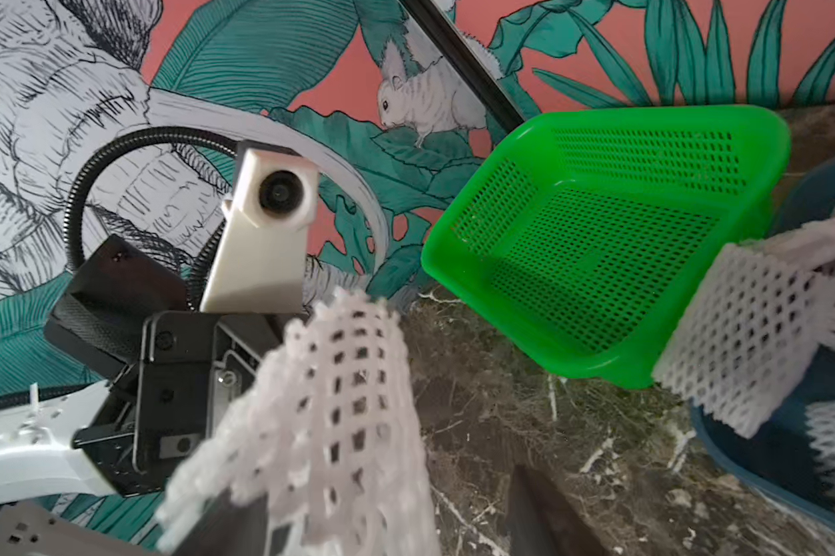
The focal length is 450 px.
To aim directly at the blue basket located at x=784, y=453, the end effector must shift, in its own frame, down.
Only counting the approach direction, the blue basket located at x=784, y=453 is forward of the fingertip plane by 14.4 centimeters.
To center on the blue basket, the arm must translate right.
